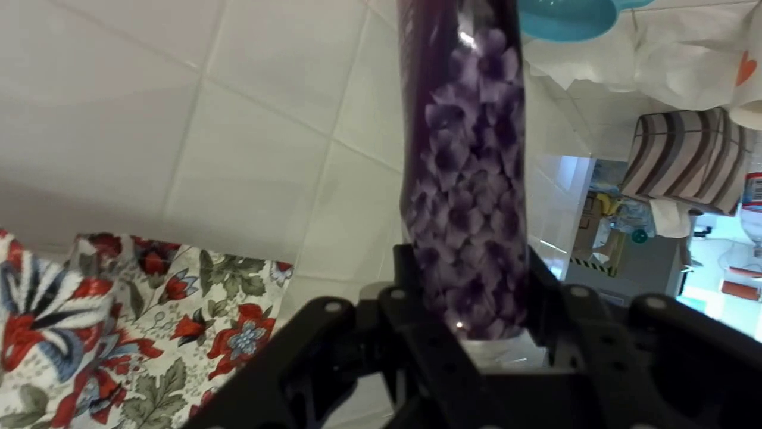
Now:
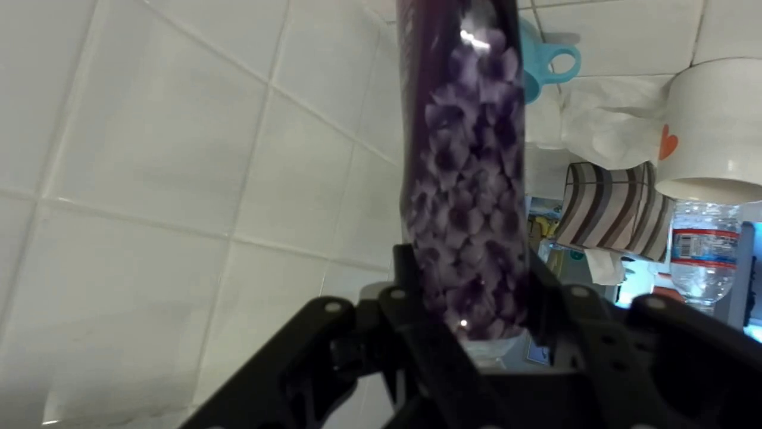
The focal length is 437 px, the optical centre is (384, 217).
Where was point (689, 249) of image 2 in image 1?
[760, 193]
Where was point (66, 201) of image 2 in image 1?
[222, 80]
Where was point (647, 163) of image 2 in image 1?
[724, 110]
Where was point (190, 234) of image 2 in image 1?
[303, 128]
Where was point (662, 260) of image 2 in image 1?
[733, 212]
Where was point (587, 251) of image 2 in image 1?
[652, 202]
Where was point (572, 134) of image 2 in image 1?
[646, 72]
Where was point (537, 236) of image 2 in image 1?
[597, 214]
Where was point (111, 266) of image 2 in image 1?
[248, 141]
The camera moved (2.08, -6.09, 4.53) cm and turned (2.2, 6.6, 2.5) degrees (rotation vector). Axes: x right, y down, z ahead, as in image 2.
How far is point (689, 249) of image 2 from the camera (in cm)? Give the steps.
Match in image 1: (760, 193)
Lens distortion: small
Corrected for the turn = (760, 193) rotated by (-2.2, -6.6, -2.5) degrees = (678, 197)
Disparity in y = 197 − 249 = -52 px
Pixels from centre = 197 − 217 = -20 px
Depth = (focal length × move down − pixels from centre × move ahead) ÷ disparity = (437 × (-6.09) − (-20) × 4.53) ÷ (-52) = (-2661.33 − (-90.6)) ÷ (-52) = -2570.73 ÷ (-52) = 49.4 cm
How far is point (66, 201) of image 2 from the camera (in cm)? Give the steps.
Match in image 1: (222, 80)
Lens distortion: small
Corrected for the turn = (222, 80) rotated by (-2.2, -6.6, -2.5) degrees = (158, 100)
Disparity in y = 100 − 201 = -101 px
Pixels from centre = 100 − 217 = -117 px
Depth = (focal length × move down − pixels from centre × move ahead) ÷ disparity = (437 × (-6.09) − (-117) × 4.53) ÷ (-101) = (-2661.33 − (-530.01)) ÷ (-101) = -2131.32 ÷ (-101) = 21.1 cm
